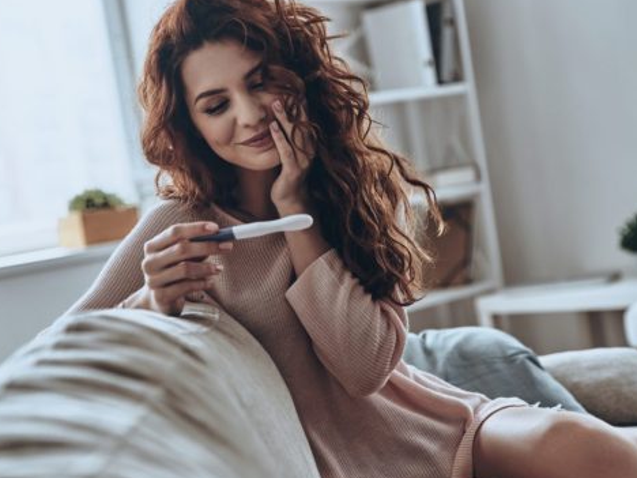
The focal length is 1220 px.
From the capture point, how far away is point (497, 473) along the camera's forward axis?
5.05ft

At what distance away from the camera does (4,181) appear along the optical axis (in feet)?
12.4

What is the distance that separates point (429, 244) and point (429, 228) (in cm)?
33

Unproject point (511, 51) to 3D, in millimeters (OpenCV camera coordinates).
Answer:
(692, -675, 4350)

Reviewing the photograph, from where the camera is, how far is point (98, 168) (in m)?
3.95

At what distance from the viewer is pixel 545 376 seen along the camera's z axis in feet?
6.54

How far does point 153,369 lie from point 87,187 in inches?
124

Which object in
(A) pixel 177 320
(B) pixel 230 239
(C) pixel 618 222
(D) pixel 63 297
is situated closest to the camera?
(A) pixel 177 320

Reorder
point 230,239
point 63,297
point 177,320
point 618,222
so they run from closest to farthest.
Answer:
1. point 177,320
2. point 230,239
3. point 63,297
4. point 618,222

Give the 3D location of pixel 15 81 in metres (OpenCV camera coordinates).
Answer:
(-0.94, -0.49, 3.81)

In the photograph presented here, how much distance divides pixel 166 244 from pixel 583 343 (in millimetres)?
2980

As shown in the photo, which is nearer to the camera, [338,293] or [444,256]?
[338,293]

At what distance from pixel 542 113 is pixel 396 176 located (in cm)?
259

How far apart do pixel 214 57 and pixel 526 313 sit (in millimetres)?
2879

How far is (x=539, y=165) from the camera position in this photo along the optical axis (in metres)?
4.33

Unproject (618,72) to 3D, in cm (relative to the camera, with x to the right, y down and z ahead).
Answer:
(100, -56, 404)

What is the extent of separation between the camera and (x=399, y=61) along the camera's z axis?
4.15 m

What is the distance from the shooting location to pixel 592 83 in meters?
4.12

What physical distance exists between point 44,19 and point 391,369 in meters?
2.65

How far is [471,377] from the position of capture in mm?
2071

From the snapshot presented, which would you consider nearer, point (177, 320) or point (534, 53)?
point (177, 320)

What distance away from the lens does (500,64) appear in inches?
173
